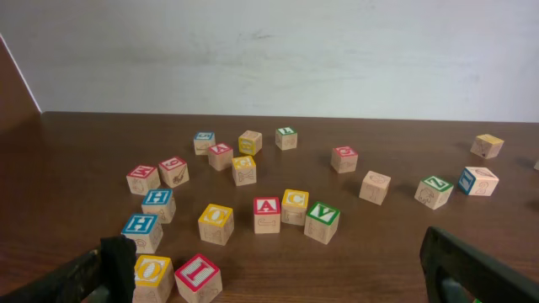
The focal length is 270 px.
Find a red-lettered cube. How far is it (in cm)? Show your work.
Location: (143, 177)
Opposite edges: (129, 184), (157, 174)
Span in the image = sqrt((157 - 129)^2 + (184 - 174)^2) = 30 px
True span: about 4.0 cm
Depth = focal length * true span / span in the image = 270 * 4.0 / 30 = 36.0 cm
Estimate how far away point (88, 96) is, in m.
0.614
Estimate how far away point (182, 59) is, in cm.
56.6
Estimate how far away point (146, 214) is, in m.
0.324
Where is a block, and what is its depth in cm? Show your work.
Location: (216, 220)
Opposite edges: (212, 242), (220, 206)
Span in the image = sqrt((220 - 212)^2 + (242 - 206)^2) = 37 px
True span: about 4.1 cm
Depth = focal length * true span / span in the image = 270 * 4.1 / 37 = 29.9 cm
